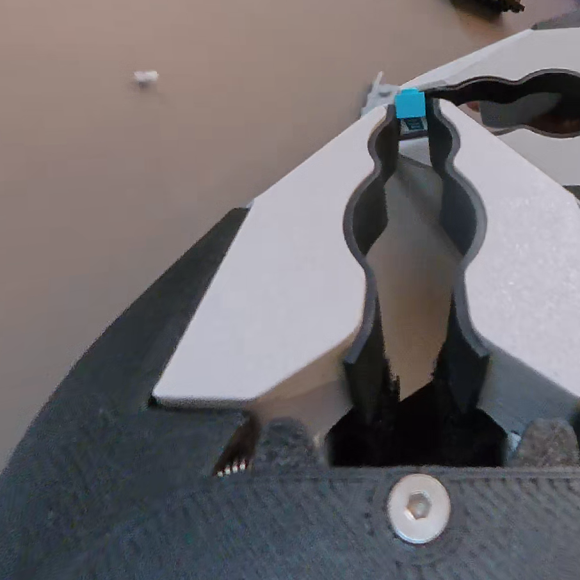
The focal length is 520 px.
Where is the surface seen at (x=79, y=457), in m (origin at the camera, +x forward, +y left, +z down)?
(0.072, 0.022, 0.017)

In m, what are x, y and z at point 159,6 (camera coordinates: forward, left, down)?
(0.131, 0.033, -0.073)

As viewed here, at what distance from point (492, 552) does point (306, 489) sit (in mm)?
19

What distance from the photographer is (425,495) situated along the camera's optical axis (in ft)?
0.188

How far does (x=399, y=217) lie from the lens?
0.185m

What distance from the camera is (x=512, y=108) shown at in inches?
7.68

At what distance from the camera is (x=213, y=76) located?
0.140 meters

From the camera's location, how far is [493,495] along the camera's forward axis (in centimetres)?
5.4

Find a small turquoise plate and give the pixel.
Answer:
(410, 102)

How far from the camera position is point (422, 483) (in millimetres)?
58

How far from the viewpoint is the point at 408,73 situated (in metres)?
0.201

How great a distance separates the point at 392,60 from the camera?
7.69 inches
